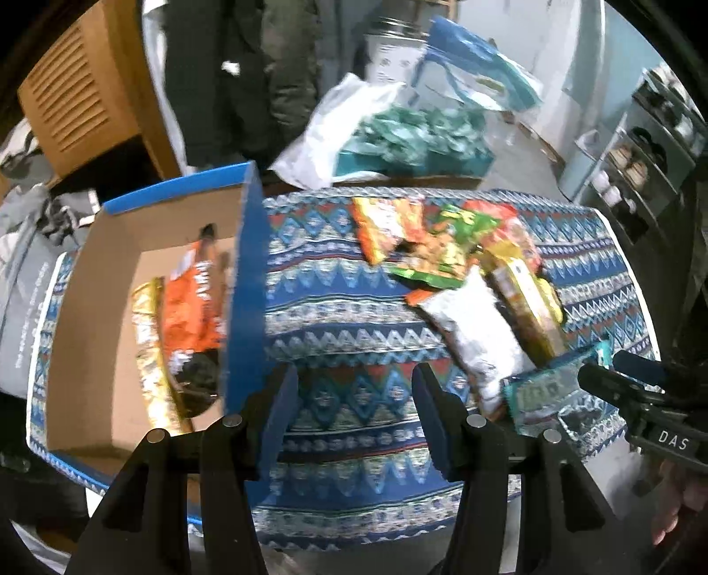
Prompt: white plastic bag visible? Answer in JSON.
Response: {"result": true}

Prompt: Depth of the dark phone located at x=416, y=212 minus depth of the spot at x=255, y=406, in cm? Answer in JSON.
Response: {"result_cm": null}

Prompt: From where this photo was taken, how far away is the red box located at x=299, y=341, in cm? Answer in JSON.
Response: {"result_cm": null}

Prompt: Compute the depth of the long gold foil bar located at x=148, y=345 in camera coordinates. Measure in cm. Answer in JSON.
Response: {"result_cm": 22.7}

